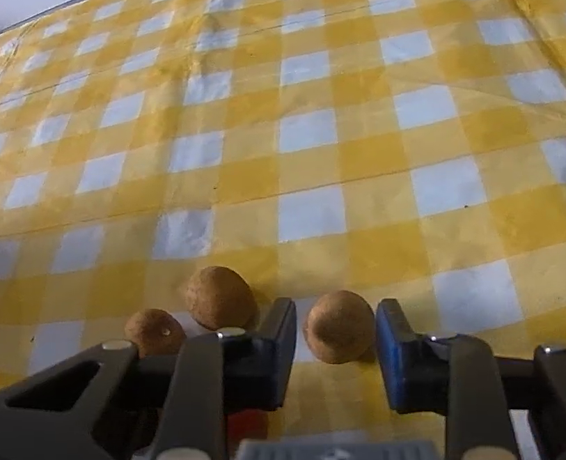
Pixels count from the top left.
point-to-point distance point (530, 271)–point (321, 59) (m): 0.183
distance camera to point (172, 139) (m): 0.292
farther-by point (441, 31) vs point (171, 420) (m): 0.219
